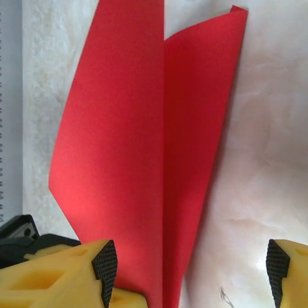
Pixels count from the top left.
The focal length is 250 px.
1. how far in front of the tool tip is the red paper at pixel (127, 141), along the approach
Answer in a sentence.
The along-axis distance from the fingertips to the red paper at pixel (127, 141) works out to 35 mm.
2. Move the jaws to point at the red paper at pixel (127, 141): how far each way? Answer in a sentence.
In the wrist camera view, aligning the jaws with the red paper at pixel (127, 141) takes a move of 28 mm left and 30 mm up.
